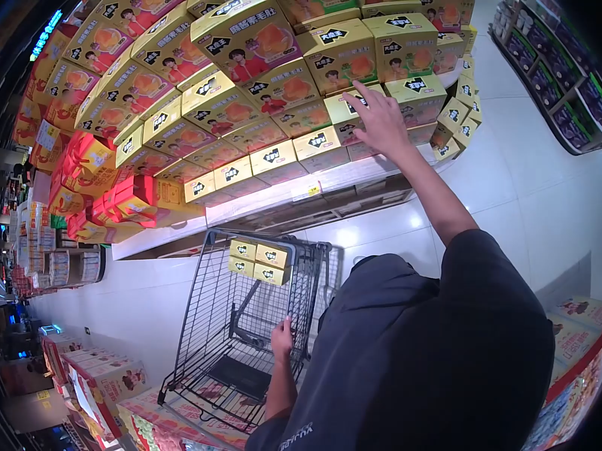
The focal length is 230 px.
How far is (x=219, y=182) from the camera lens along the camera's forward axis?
633 millimetres

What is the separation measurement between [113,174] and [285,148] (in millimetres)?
542

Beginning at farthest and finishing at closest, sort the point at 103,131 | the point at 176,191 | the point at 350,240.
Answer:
the point at 350,240 > the point at 176,191 > the point at 103,131

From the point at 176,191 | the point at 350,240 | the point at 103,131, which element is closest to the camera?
the point at 103,131

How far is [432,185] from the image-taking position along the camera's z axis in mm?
358

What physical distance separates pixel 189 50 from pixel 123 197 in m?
0.45

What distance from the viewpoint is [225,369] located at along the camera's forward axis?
849 millimetres

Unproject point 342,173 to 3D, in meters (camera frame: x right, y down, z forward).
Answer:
(0.127, -0.157, 0.674)

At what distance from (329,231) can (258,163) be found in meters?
0.93

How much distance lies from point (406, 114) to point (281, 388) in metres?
0.68

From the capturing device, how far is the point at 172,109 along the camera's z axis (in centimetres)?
38.0

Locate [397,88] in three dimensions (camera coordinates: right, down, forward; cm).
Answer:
(20.0, -27.9, 38.1)

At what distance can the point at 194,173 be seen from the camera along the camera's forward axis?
2.066ft

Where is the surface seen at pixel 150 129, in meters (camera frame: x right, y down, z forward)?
(-0.330, -0.217, 0.399)

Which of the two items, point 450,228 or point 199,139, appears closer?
point 450,228

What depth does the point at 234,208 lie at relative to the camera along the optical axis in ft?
2.50

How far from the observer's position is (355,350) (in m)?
0.31

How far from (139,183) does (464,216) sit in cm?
76.6

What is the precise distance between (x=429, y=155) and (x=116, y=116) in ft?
2.75

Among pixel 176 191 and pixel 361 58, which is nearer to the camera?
pixel 361 58

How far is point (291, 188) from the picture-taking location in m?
0.71

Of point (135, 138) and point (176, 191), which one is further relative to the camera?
point (176, 191)

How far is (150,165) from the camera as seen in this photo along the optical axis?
50.2 cm
